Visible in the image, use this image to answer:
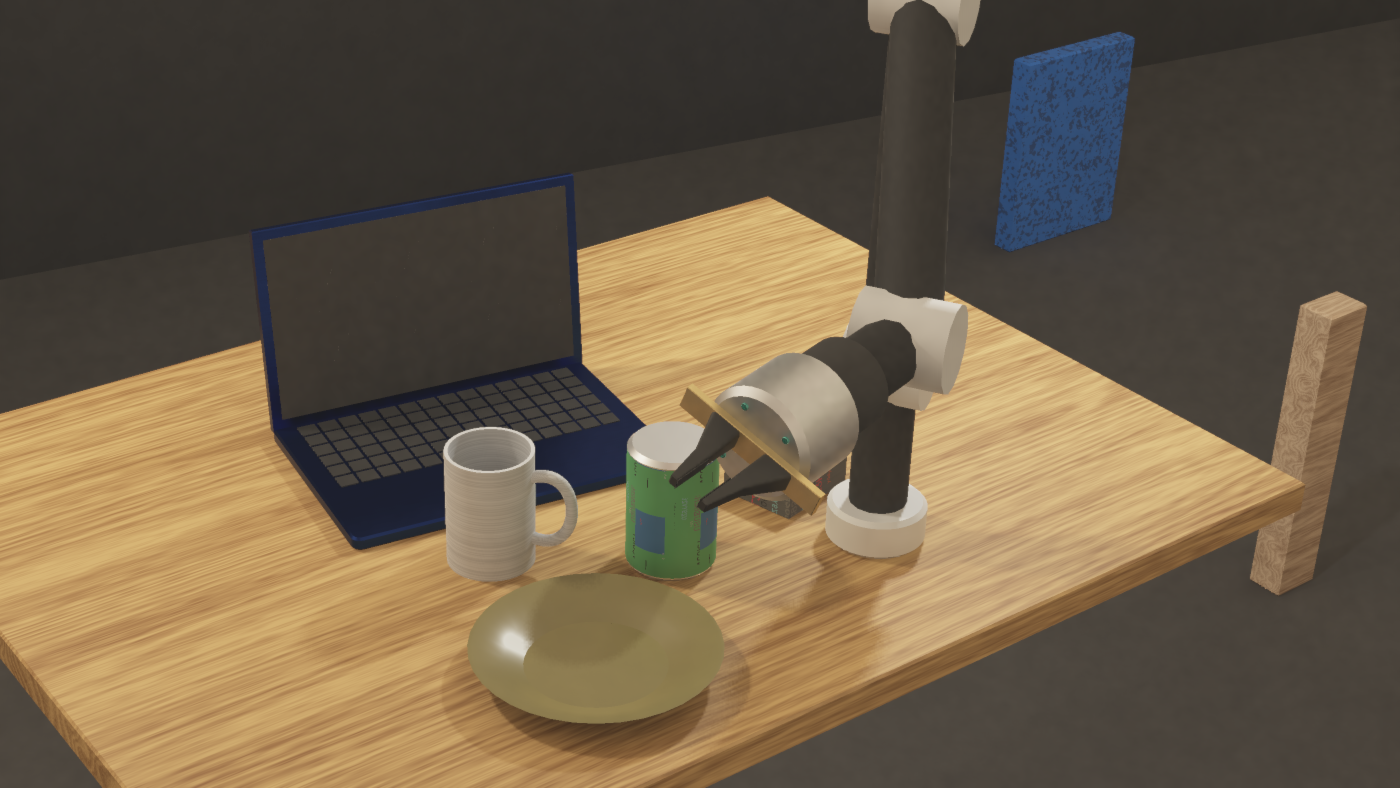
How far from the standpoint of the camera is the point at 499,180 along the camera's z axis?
446.5 cm

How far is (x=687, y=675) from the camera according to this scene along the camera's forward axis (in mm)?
1591

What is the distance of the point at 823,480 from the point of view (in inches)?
72.14

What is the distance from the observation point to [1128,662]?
3.055 metres

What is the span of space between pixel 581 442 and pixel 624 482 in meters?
0.065

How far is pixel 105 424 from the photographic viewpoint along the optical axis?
1.912 meters

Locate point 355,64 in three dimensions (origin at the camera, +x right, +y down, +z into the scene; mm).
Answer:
(-672, -643, 4186)

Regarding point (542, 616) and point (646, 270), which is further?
point (646, 270)

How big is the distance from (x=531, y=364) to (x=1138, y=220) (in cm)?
267.0

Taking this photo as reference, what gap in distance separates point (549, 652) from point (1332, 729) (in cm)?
165.5

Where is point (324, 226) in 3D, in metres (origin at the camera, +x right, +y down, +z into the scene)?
(-0.323, -0.144, 1.846)

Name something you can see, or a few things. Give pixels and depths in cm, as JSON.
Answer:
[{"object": "plate", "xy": [595, 648], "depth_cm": 163.0}, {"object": "laptop", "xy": [430, 350], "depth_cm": 193.6}]

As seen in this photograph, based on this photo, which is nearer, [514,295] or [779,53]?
[514,295]

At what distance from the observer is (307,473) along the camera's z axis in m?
1.826

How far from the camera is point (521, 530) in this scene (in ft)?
5.586

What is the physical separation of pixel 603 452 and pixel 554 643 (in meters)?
0.277

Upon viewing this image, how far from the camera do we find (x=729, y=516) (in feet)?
5.936

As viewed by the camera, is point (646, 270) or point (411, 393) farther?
point (646, 270)
